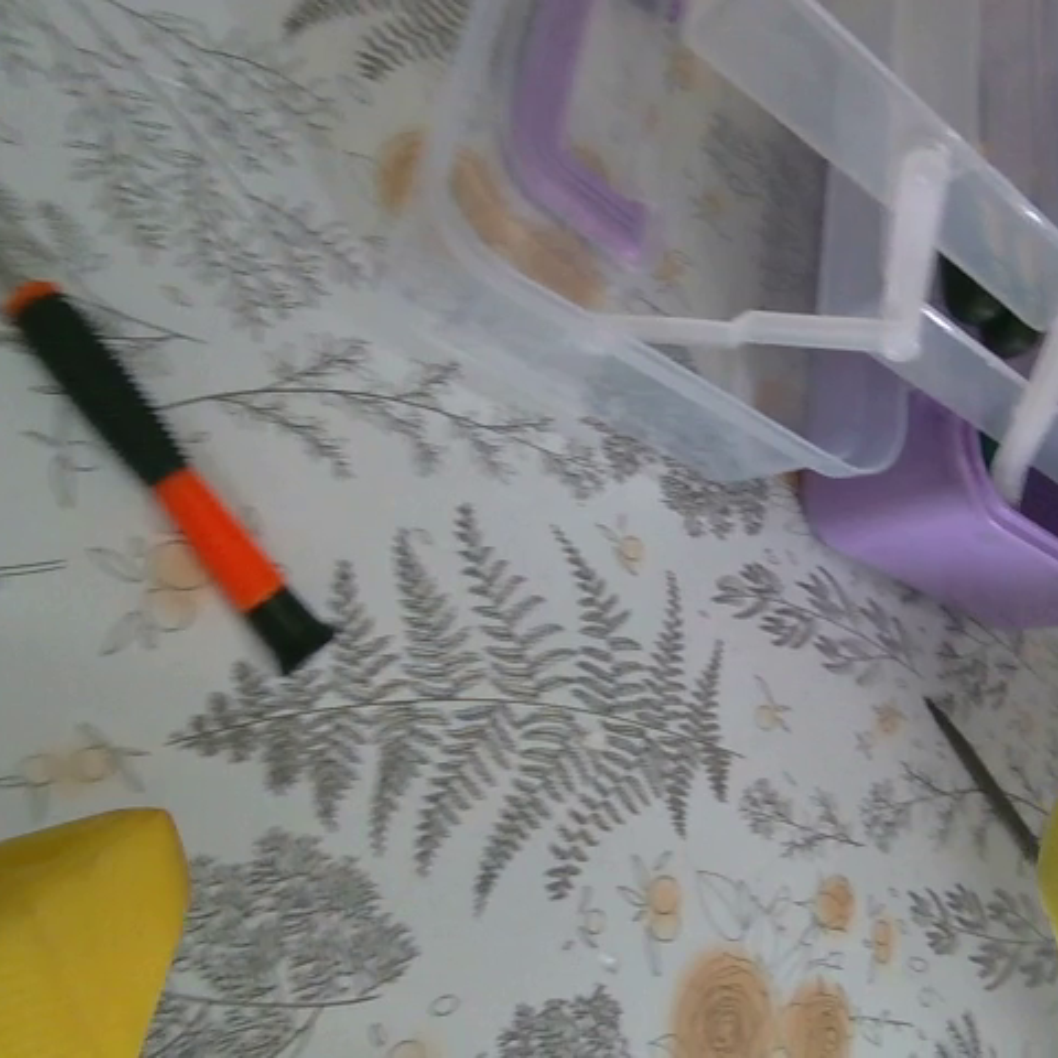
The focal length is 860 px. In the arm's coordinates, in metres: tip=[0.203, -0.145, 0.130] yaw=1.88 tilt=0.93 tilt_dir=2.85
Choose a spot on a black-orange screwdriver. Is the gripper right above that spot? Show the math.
Black-orange screwdriver: at (62, 340)
Where the gripper would land: (276, 809)
Gap right in the picture ≈ -0.055 m
Gap up in the picture ≈ 0.092 m
Picture right, in the arm's axes = (cos(yaw), sin(yaw)) = (cos(1.88), sin(1.88)) = (-0.304, 0.953)
Picture up, in the arm's axes = (-sin(yaw), cos(yaw)) = (-0.953, -0.304)
Move = gap right × picture right + gap up × picture up = -0.055 × (-0.304, 0.953) + 0.092 × (-0.953, -0.304) = (-0.071, -0.080) m
Goal = tip + move = (0.203, -0.145) + (-0.071, -0.080) = (0.132, -0.225) m
Distance to move = √((-0.071)² + (-0.080)²) = 0.107 m
Lined up (within 0.02 m)? 0.107 ≥ 0.02, so no
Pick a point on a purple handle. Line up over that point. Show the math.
Purple handle: at (556, 181)
Where the gripper would land: (276, 809)
Gap right in the picture ≈ 0.065 m
Gap up in the picture ≈ 0.182 m
Picture right, in the arm's axes = (cos(yaw), sin(yaw)) = (cos(1.88), sin(1.88)) = (-0.304, 0.953)
Picture up, in the arm's axes = (-sin(yaw), cos(yaw)) = (-0.953, -0.304)
Move = gap right × picture right + gap up × picture up = 0.065 × (-0.304, 0.953) + 0.182 × (-0.953, -0.304) = (-0.193, 0.007) m
Goal = tip + move = (0.203, -0.145) + (-0.193, 0.007) = (0.010, -0.138) m
Distance to move = √((-0.193)² + 0.007²) = 0.193 m
Lined up already (within 0.02 m)? 0.193 ≥ 0.02, so no
